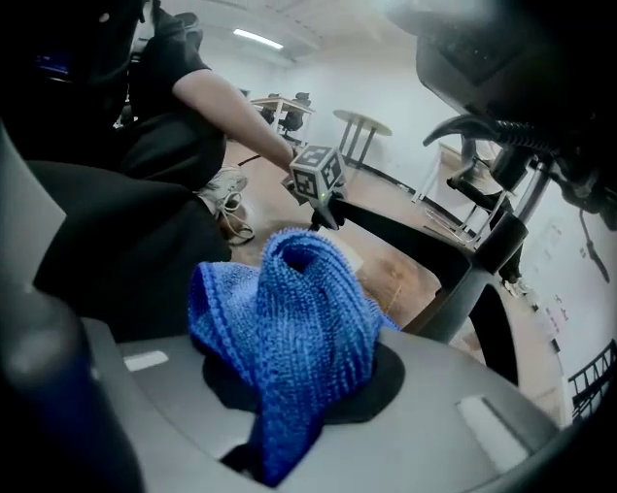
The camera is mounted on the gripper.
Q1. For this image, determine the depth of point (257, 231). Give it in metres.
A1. 0.33 metres from the camera.

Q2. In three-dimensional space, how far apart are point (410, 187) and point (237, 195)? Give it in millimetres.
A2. Roughly 2716 millimetres in a straight line.

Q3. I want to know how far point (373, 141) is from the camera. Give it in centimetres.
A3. It's roughly 215 centimetres from the lens.

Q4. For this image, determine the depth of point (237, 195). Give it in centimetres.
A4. It's 39 centimetres away.

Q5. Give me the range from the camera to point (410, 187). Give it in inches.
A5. Looks like 83 inches.

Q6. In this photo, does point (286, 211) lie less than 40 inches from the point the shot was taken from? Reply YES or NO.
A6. YES

